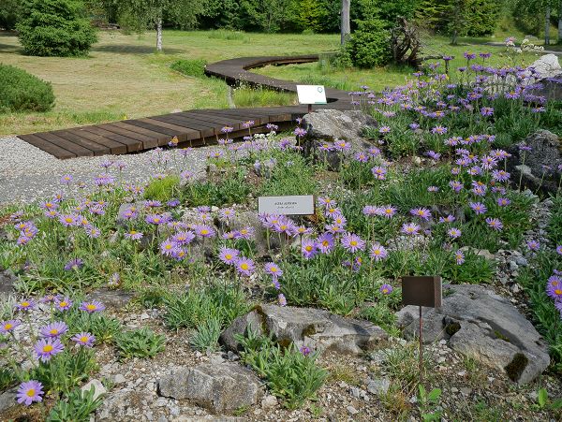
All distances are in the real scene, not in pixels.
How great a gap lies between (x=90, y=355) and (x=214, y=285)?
3.17 feet

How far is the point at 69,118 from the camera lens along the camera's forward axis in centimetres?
1103

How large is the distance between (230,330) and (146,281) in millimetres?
1067

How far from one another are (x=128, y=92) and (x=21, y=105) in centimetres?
337

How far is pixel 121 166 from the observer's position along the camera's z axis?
165 inches

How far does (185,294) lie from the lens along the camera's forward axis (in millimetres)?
3168

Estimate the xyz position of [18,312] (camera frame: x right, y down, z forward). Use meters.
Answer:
(-1.61, 0.63, 3.24)

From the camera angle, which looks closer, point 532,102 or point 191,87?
point 532,102

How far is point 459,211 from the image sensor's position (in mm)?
4391

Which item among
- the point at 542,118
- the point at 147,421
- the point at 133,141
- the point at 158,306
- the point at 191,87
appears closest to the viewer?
the point at 147,421

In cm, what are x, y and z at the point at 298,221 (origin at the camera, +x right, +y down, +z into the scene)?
(14, 8, 429)

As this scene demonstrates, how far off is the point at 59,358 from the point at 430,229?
9.60 ft

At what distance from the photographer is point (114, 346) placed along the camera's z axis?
111 inches

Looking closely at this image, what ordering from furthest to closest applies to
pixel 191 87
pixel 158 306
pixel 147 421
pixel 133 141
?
pixel 191 87 > pixel 133 141 > pixel 158 306 > pixel 147 421

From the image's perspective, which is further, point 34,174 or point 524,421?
point 34,174

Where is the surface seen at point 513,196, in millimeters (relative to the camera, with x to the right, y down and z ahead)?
(2016, -122, 4570)

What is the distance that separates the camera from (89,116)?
36.3ft

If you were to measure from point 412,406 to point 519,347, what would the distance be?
75 cm

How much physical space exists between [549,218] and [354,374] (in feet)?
8.94

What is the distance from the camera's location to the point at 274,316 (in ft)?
9.05

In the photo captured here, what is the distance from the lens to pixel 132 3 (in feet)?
72.8

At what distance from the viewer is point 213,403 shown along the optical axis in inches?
92.9
